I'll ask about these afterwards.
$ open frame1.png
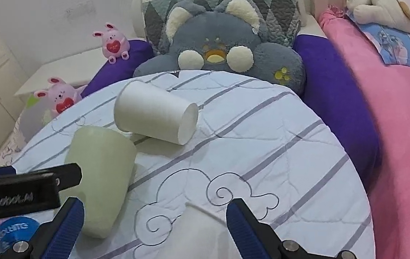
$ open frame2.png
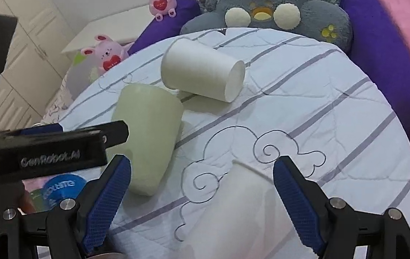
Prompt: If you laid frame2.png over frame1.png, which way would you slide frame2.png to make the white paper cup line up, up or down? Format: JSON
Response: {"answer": "down"}

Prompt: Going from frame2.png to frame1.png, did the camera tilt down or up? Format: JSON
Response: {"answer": "up"}

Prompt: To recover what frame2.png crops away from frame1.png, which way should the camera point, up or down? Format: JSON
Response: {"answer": "up"}

